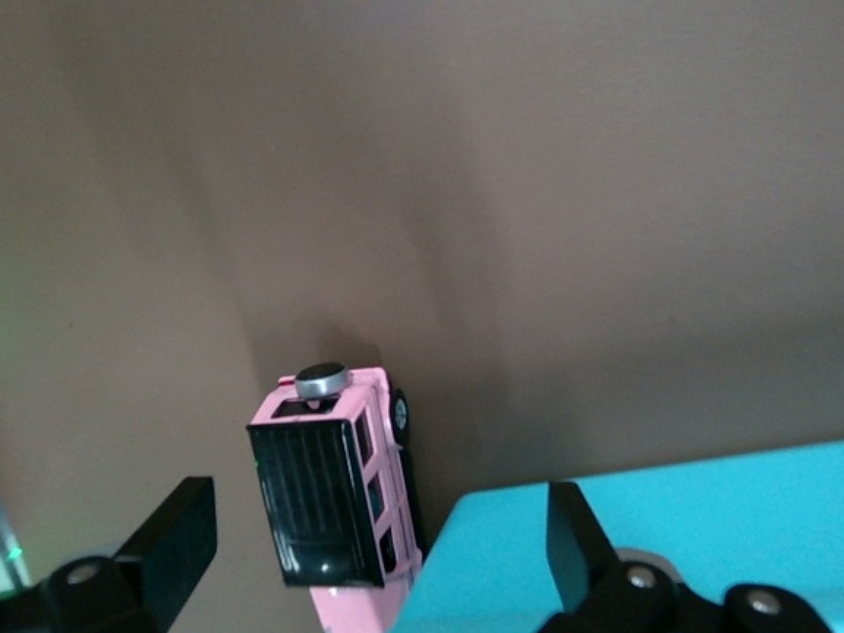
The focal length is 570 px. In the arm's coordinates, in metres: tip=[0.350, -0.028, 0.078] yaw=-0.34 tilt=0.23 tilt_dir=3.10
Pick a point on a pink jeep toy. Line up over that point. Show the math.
Pink jeep toy: pixel (336, 488)
Where the gripper would land: (436, 397)
Error right in the picture ≈ -0.025 m
Error up in the picture ≈ -0.014 m
Picture right, in the arm's axes = (cos(yaw), sin(yaw)) = (cos(-0.34), sin(-0.34)) = (0.943, -0.333)
Picture up, in the arm's axes = (-sin(yaw), cos(yaw)) = (0.333, 0.943)
Move = error right × picture right + error up × picture up = -0.025 × (0.943, -0.333) + (-0.014) × (0.333, 0.943) = (-0.028, -0.005) m
Goal = tip + move = (0.350, -0.028) + (-0.028, -0.005) = (0.322, -0.033) m
Distance to move = √((-0.028)² + (-0.005)²) = 0.028 m
Lined up to begin with (within 0.02 m)? 0.028 ≥ 0.02, so no
